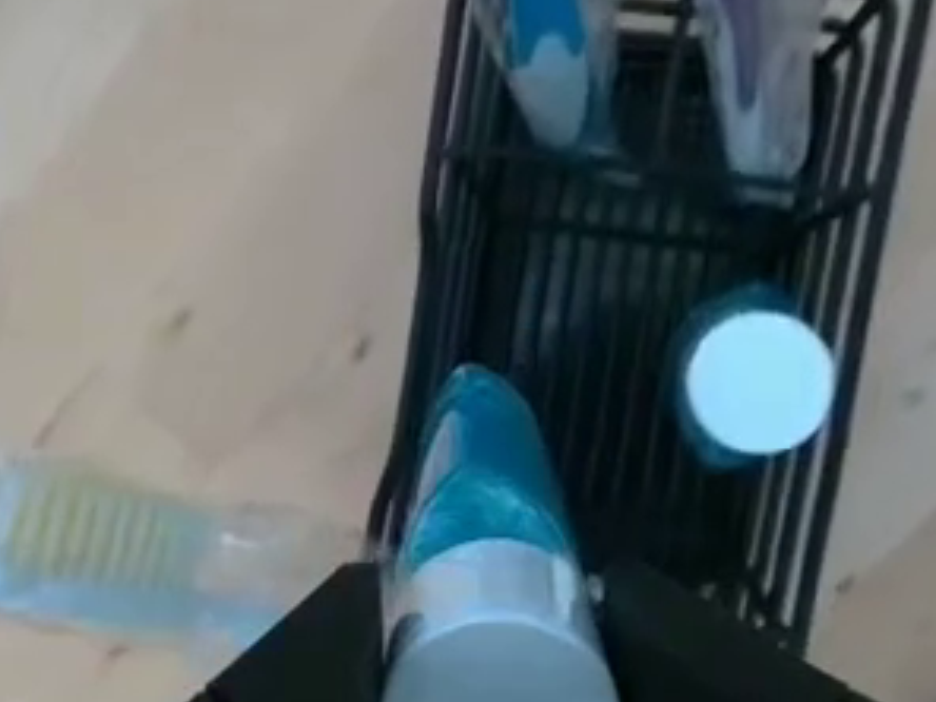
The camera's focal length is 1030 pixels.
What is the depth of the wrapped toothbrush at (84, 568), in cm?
30.7
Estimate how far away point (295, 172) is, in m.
0.274
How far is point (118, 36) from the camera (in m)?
0.280
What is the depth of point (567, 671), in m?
0.090
